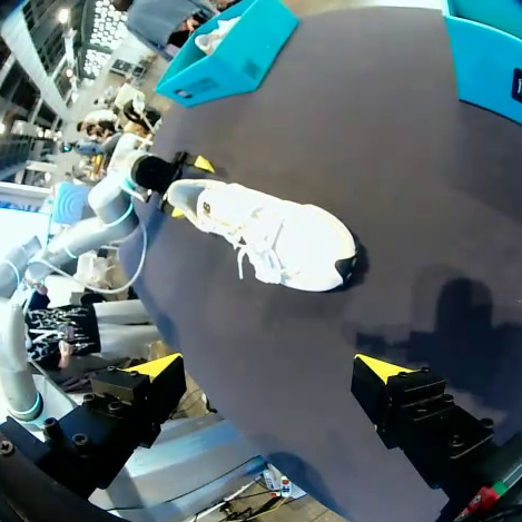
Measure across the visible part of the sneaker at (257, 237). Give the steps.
Real span ~ 8.6 cm
Edges: (250, 264), (270, 194)
Apparent span = sqrt((270 - 250)**2 + (264 - 194)**2) = 73 px
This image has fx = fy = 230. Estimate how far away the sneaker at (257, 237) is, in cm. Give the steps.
Distance = focal length * real span / apparent span = 230 * 8.6 / 73 = 27.1 cm
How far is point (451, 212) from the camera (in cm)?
19.6
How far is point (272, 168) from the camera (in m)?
0.360
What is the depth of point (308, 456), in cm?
27.6
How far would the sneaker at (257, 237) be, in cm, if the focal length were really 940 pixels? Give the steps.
Distance = focal length * real span / apparent span = 940 * 8.6 / 73 = 110.7 cm
